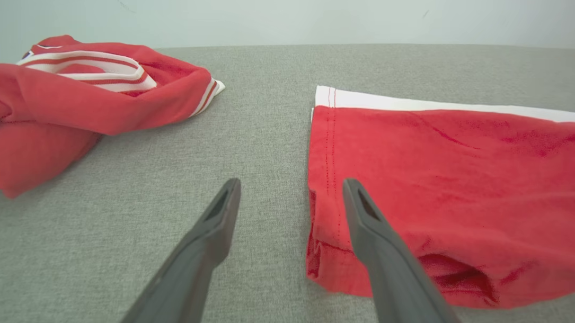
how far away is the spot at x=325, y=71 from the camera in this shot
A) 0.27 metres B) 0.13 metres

A

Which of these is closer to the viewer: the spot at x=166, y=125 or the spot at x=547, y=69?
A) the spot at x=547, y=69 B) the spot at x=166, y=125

B

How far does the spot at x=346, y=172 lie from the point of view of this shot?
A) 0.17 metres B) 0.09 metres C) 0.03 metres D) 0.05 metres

A

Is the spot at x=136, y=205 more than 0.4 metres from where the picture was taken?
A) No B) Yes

A

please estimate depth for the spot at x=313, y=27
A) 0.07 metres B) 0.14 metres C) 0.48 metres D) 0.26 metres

C

